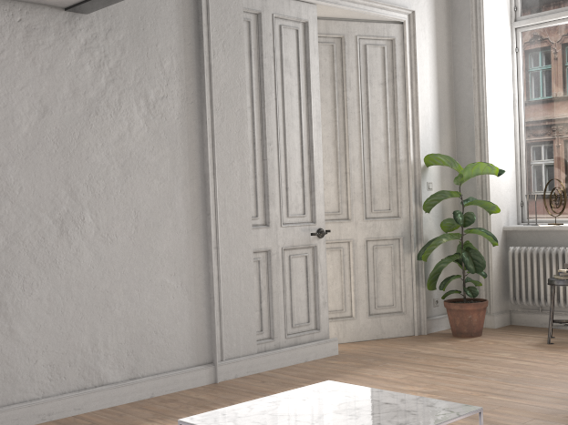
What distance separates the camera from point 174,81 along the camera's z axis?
18.1 ft

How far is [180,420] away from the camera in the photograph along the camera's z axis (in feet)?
10.4

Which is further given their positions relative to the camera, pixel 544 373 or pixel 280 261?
pixel 280 261

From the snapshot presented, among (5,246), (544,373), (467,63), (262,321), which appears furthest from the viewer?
(467,63)

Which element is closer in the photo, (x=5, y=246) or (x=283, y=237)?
(x=5, y=246)

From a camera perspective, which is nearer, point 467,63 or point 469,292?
point 469,292

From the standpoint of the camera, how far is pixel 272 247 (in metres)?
6.10

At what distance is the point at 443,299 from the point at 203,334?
9.11 ft

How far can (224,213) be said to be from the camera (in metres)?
5.77

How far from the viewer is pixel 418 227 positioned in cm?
723

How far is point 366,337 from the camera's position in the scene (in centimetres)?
706

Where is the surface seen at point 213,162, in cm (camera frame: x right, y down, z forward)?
(-49, -35, 571)

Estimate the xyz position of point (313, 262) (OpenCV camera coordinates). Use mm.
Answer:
(233, 398, 6409)

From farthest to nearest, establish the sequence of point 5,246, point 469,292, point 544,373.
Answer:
point 469,292
point 544,373
point 5,246

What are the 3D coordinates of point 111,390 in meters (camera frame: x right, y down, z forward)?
(-1.07, 1.12, 5.11)

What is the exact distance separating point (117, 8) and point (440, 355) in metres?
3.48

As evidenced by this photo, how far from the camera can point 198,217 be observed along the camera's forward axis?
5617mm

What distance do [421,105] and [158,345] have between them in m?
3.41

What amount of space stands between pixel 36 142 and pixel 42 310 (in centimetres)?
99

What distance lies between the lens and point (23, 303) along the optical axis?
4766mm

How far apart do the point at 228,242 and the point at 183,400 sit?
1191mm

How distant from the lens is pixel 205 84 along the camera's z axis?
5620mm

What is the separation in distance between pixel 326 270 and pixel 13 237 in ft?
8.55
